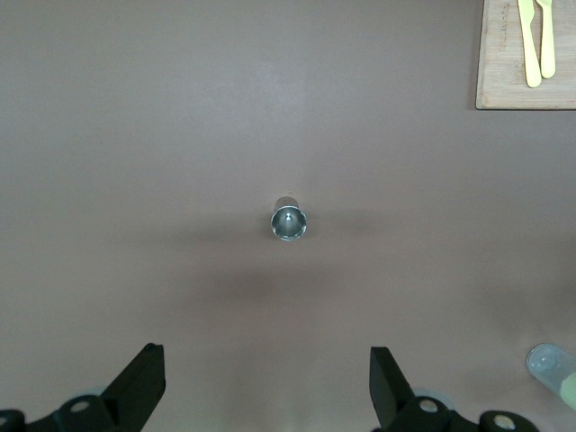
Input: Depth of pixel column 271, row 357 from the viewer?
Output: Roughly 63.7 centimetres
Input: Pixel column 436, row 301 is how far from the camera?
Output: Roughly 63.9 centimetres
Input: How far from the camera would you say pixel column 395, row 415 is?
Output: Roughly 11.5 centimetres
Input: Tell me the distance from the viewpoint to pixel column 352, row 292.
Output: Roughly 62.3 centimetres
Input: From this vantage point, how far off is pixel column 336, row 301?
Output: Roughly 62.4 centimetres
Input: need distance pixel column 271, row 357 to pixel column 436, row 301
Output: Roughly 32.1 centimetres
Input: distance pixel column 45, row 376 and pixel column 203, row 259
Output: Roughly 35.4 centimetres
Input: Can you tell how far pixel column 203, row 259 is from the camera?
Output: Roughly 58.8 centimetres
